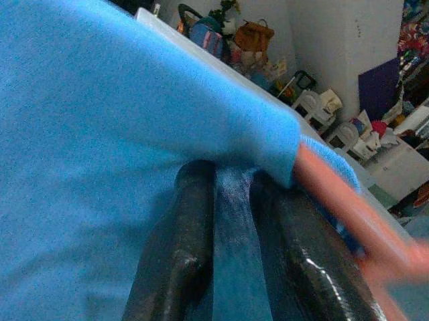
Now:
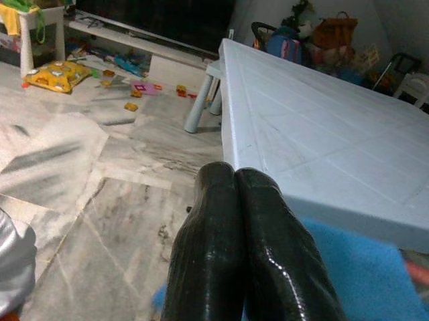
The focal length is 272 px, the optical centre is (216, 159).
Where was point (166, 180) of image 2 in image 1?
hidden
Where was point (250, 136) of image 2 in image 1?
hidden
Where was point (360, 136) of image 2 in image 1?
hidden
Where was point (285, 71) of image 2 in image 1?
[198, 59]
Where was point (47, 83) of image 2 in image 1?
out of view
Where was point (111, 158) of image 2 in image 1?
out of view
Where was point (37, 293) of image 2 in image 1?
out of view
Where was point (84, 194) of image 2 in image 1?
out of view
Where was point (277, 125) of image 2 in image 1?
hidden
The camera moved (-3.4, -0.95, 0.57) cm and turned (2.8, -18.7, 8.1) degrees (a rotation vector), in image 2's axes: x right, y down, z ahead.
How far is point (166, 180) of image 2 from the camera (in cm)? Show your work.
Same point in image 1: hidden, so can't triangulate
Estimated depth ≈ 130.4 cm
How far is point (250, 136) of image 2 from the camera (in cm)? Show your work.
Same point in image 1: hidden, so can't triangulate
Estimated depth ≈ 37.6 cm
